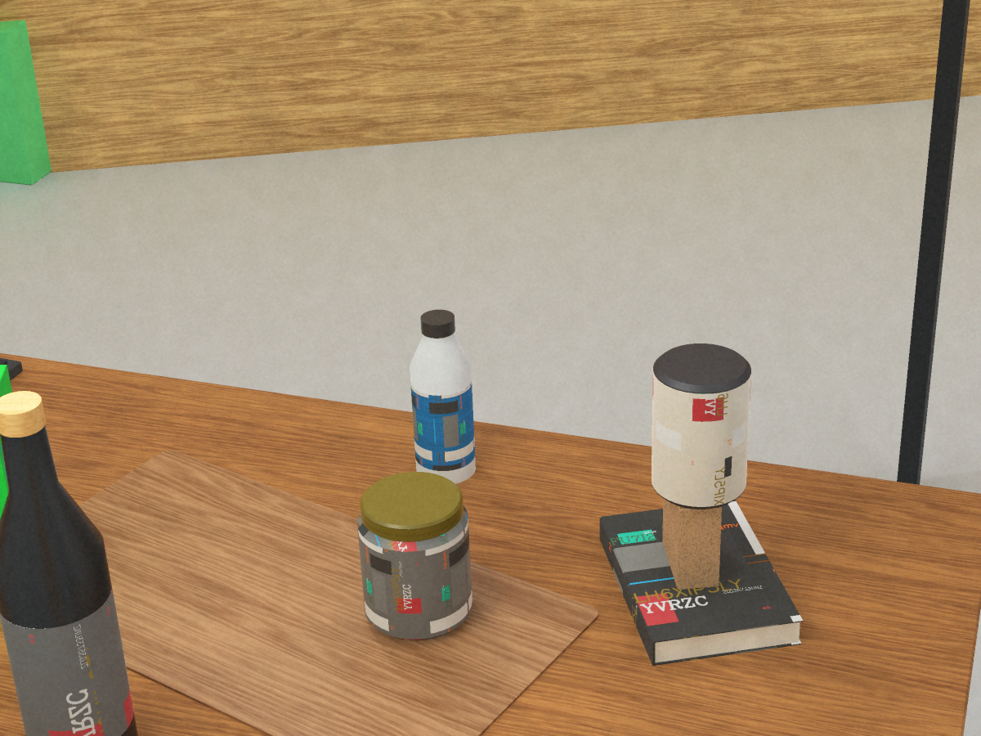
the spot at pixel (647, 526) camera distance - 1.4 meters
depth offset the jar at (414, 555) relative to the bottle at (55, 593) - 0.2 meters
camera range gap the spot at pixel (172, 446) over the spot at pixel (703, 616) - 0.3 meters
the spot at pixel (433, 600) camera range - 1.3 meters
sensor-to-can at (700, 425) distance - 1.3 meters
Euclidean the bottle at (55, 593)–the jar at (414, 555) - 0.3 meters
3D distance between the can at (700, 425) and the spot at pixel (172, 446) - 0.6 meters
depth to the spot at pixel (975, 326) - 3.2 meters
